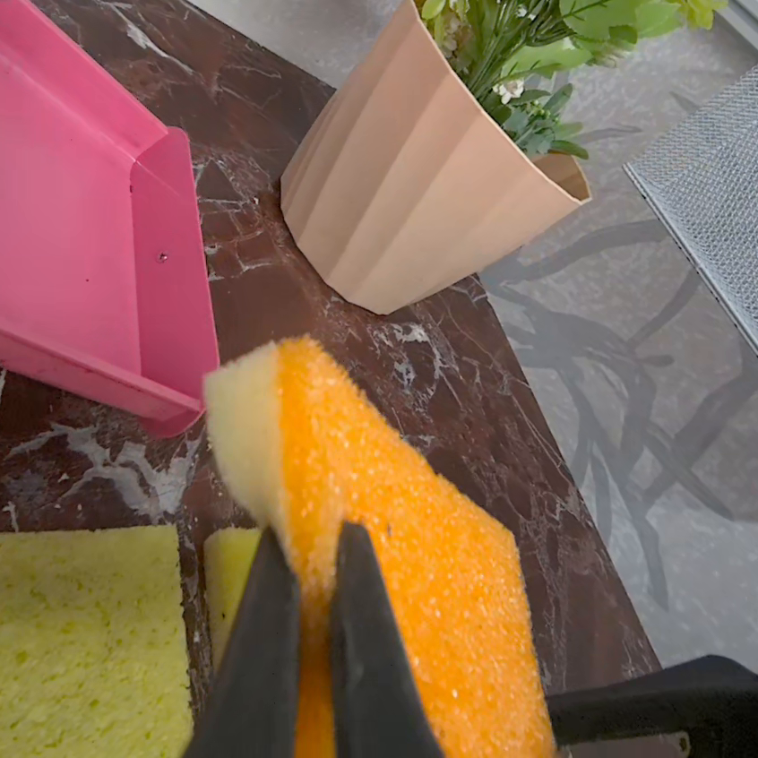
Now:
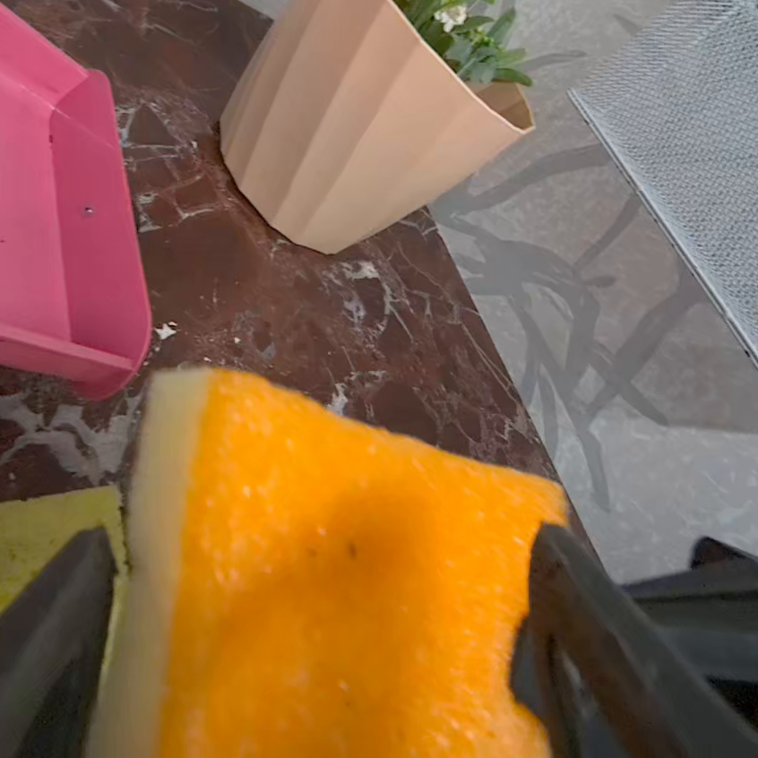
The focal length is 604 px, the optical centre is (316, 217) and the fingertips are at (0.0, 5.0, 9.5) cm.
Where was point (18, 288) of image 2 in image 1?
[98, 324]
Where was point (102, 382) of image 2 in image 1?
[168, 421]
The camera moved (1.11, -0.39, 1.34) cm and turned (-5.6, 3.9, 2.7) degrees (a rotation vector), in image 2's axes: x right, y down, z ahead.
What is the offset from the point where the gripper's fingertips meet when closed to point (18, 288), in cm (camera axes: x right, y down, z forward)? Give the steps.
Match in image 1: (98, 324)
Lens distortion: small
Corrected for the turn = (98, 324) rotated by (5.6, -3.9, -2.7) degrees = (58, 277)
Disparity in x = 58 - 18 = 40 px
Pixels from centre = 58 - 316 = -258 px
Depth = (focal length * move right - pixels from centre * move ahead) / disparity = (604 * 1.11 - (-258) * 1.34) / 40 = (670.44 - (-345.72)) / 40 = 1016.16 / 40 = 25.4 cm
Right of the camera: about -12.6 cm
Down from the camera: about 2.8 cm
Offset = (right, down, depth) - fingertips = (-12.6, 2.8, 25.4) - (0.0, 5.0, 9.5) = (-12.6, -2.2, 15.9) cm
Would the fingertips close on that exact spot? no
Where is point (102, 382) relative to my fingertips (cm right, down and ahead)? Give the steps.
Match in image 1: (168, 421)
Lens distortion: small
Corrected for the turn = (168, 421) rotated by (5.6, -3.9, -2.7) degrees = (137, 368)
Disparity in x = 137 - 102 = 35 px
Pixels from centre = 137 - 316 = -179 px
Depth = (focal length * move right - pixels from centre * move ahead) / disparity = (604 * 1.11 - (-179) * 1.34) / 35 = (670.44 - (-239.86)) / 35 = 910.3 / 35 = 26.0 cm
Right of the camera: about -9.2 cm
Down from the camera: about 6.6 cm
Offset = (right, down, depth) - fingertips = (-9.2, 6.6, 26.0) - (0.0, 5.0, 9.5) = (-9.2, 1.6, 16.5) cm
Would the fingertips close on that exact spot? no
